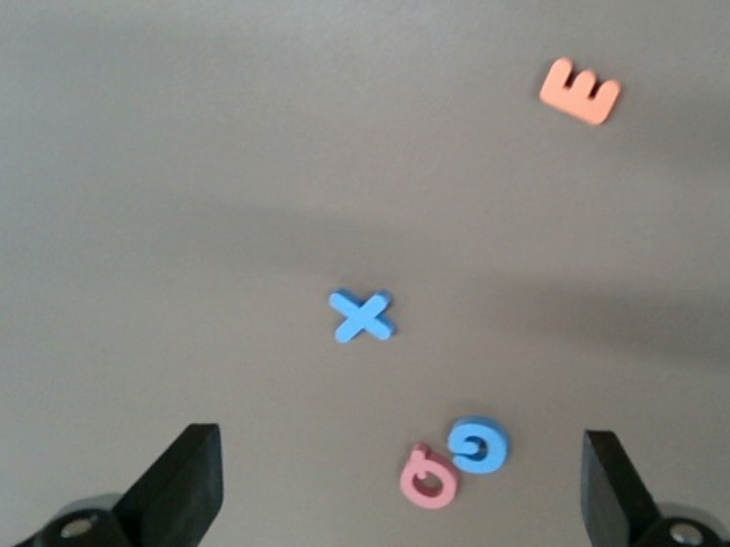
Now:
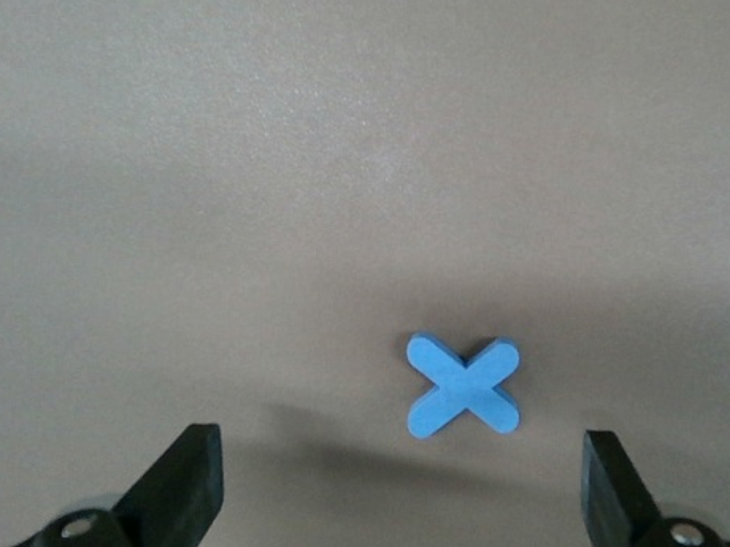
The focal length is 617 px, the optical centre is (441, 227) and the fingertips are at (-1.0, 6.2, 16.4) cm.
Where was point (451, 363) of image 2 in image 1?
[352, 306]
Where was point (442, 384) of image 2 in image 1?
[349, 316]
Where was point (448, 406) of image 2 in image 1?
[353, 327]
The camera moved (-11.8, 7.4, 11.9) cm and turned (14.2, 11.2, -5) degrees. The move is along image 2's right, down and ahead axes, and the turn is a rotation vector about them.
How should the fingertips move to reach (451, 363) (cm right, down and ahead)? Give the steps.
Match in image 1: (352, 306)
Lens distortion: small
Without the rotation = (352, 306) rotated by (-14.2, -11.2, 5) degrees = (198, 464)
Disparity in x = 198 - 451 = -253 px
Pixels from centre = 198 - 441 = -243 px
Depth = (focal length * move right - pixels from centre * move ahead) / disparity = (617 * (-11.8) - (-243) * 11.9) / (-253) = (-7280.6 - (-2891.7)) / (-253) = -4388.9 / (-253) = 17.3 cm
Right of the camera = (x - centre x) * depth / focal length = (451 - 441) * 17.3 / 617 = 0.3 cm
Down from the camera = (y - centre y) * depth / focal length = (363 - 227) * 17.3 / 617 = 3.8 cm
From the fingertips = (right, down, depth) - fingertips = (0.3, 3.8, 17.3) - (-1.0, 6.2, 16.4) = (1.3, -2.4, 0.9) cm
Between the fingers? no
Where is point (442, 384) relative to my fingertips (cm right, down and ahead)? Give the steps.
Match in image 1: (349, 316)
Lens distortion: small
Without the rotation = (349, 316) rotated by (-14.2, -11.2, 5) degrees = (193, 476)
Disparity in x = 193 - 442 = -249 px
Pixels from centre = 193 - 441 = -248 px
Depth = (focal length * move right - pixels from centre * move ahead) / disparity = (617 * (-11.8) - (-248) * 11.9) / (-249) = (-7280.6 - (-2951.2)) / (-249) = -4329.4 / (-249) = 17.4 cm
Right of the camera = (x - centre x) * depth / focal length = (442 - 441) * 17.4 / 617 = 0.0 cm
Down from the camera = (y - centre y) * depth / focal length = (384 - 227) * 17.4 / 617 = 4.4 cm
From the fingertips = (right, down, depth) - fingertips = (0.0, 4.4, 17.4) - (-1.0, 6.2, 16.4) = (1.0, -1.8, 1.0) cm
Between the fingers? maybe
